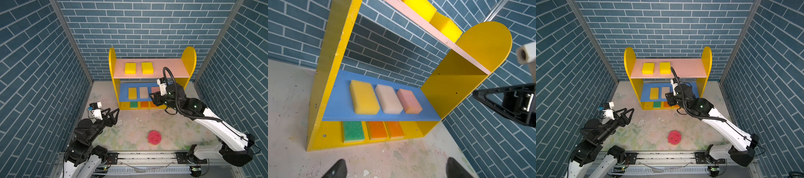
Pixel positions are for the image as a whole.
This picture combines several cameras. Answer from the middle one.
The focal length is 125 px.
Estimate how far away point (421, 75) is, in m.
0.933
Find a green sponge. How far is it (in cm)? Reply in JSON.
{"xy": [353, 131], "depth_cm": 43.3}
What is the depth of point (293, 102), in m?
0.429
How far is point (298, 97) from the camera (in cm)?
44.9
